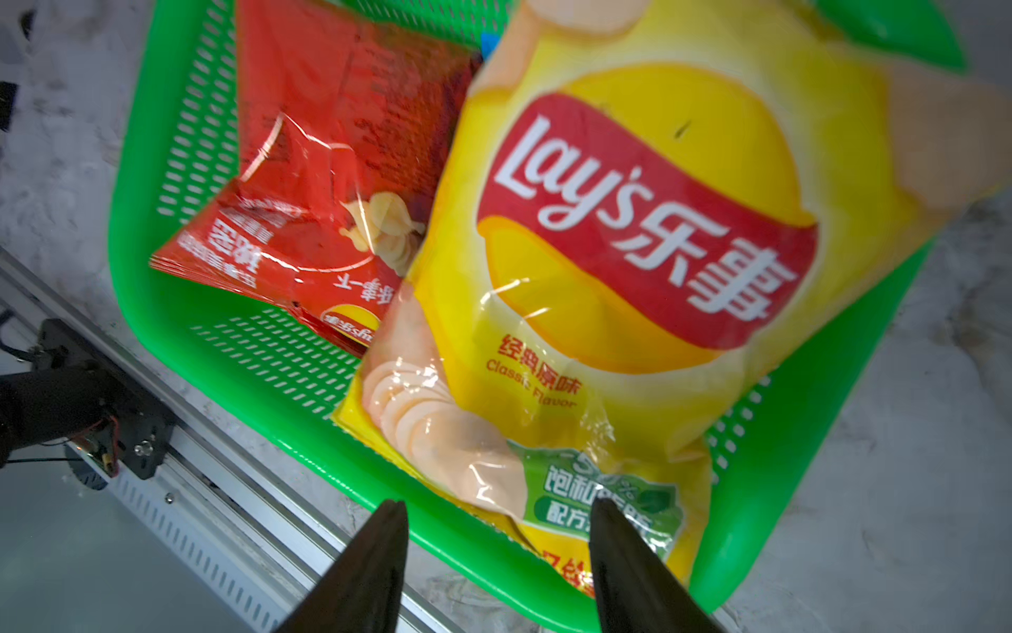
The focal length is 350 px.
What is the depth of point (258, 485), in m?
0.324
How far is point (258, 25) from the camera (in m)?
0.187
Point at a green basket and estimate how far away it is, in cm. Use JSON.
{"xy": [261, 365], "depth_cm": 21.6}
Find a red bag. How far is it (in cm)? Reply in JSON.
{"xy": [307, 238], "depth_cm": 20.7}
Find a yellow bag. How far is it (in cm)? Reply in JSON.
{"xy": [683, 188], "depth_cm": 8.6}
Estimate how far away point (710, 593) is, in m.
0.138
